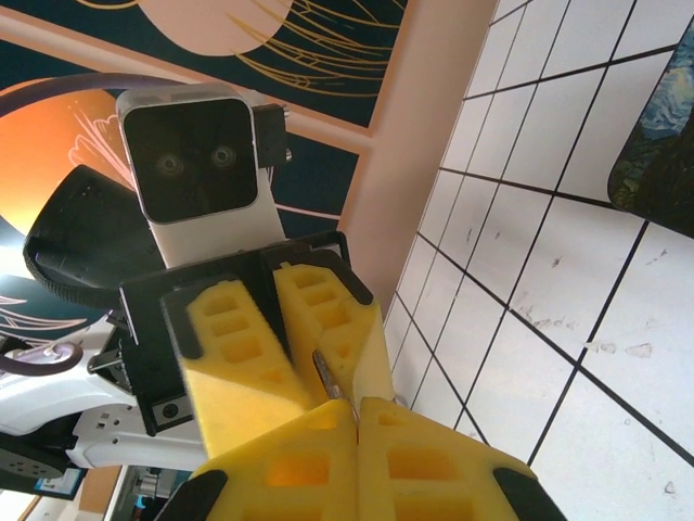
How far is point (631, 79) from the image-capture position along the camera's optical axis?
28.7 cm

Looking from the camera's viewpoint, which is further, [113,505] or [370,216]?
[113,505]

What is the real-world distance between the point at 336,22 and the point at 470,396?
54.9cm

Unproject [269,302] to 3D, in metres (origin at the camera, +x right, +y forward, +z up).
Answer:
(-0.029, 0.161, -0.014)

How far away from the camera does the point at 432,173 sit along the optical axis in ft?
2.18

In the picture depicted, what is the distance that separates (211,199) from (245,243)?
28 mm

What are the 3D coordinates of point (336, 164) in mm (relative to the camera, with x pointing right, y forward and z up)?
(-16, 685, 161)

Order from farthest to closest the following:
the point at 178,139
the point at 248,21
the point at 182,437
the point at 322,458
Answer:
the point at 248,21 > the point at 182,437 > the point at 178,139 > the point at 322,458

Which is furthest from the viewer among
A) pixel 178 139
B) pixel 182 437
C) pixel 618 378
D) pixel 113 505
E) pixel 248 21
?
pixel 113 505

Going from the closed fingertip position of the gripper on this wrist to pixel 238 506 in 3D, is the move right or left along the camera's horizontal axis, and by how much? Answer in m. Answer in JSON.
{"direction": "left", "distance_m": 0.017}

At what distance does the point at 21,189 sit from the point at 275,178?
391 millimetres

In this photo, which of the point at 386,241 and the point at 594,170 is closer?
the point at 594,170

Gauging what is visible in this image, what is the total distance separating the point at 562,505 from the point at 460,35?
620mm

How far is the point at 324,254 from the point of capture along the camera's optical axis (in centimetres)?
16.0

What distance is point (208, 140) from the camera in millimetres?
143

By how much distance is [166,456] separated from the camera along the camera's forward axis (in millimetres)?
424

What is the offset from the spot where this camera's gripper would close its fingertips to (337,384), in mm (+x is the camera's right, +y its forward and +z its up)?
(-4, 11, 5)

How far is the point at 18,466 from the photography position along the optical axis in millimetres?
398

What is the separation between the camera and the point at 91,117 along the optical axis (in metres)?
0.63

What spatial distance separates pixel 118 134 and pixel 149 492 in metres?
0.74

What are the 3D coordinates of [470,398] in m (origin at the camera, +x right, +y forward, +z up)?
(0.111, 0.382, -0.120)

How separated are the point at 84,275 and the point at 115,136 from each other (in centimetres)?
52.0

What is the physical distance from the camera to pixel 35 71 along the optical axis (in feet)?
2.00

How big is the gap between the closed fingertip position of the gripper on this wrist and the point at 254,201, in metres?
0.10

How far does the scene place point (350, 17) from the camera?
0.63 m

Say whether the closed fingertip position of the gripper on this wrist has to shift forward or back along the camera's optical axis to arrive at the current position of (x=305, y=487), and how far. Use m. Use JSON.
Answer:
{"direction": "back", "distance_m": 0.034}

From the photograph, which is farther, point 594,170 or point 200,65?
point 200,65
